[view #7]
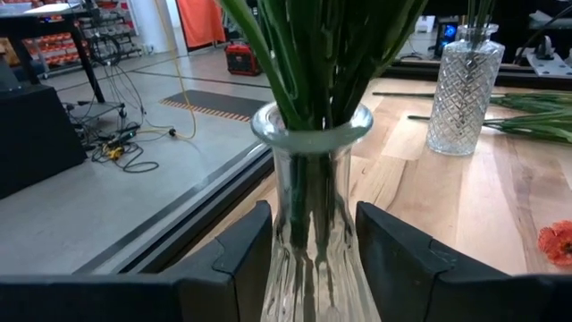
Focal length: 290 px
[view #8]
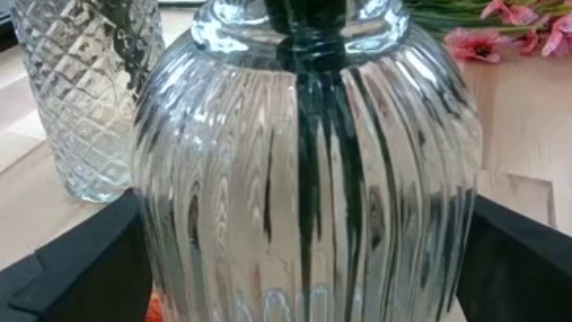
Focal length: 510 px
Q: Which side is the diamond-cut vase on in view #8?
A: left
